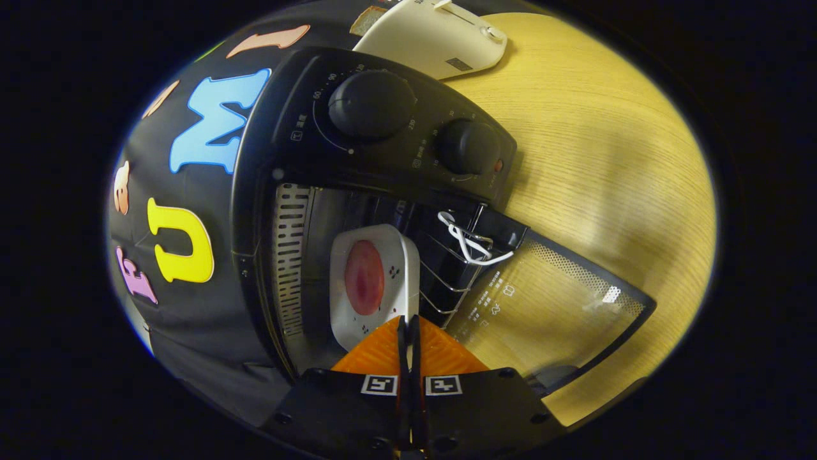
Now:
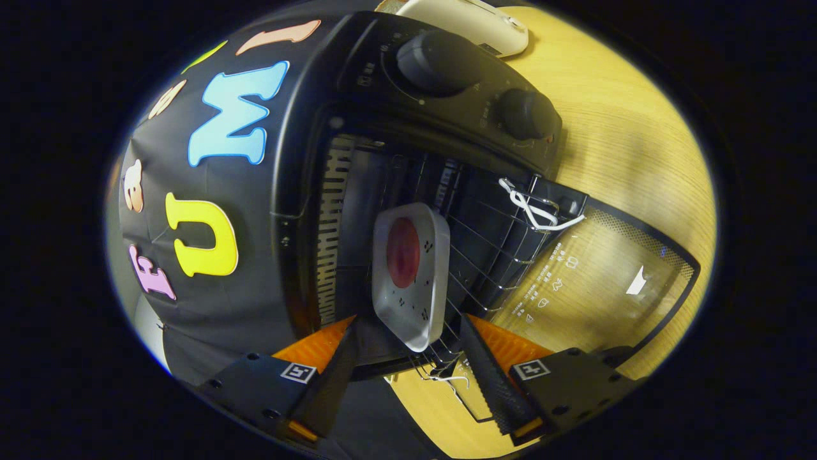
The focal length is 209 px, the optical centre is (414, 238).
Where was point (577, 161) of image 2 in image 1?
[529, 187]
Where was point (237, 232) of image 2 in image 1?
[213, 242]
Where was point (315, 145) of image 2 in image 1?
[261, 197]
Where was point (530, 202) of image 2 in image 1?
[465, 235]
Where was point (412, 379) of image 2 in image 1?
hidden
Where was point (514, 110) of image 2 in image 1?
[451, 146]
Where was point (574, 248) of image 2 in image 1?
[520, 272]
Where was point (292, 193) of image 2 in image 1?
[247, 237]
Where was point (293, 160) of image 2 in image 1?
[245, 210]
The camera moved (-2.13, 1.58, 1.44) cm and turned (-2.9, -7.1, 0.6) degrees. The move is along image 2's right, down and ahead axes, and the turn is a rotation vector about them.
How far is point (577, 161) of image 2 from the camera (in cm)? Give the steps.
Same point in image 1: (529, 187)
Lens distortion: too large to triangulate
Depth ≈ 13.4 cm
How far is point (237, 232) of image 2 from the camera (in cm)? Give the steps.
Same point in image 1: (213, 242)
Lens distortion: too large to triangulate
Depth ≈ 47.1 cm
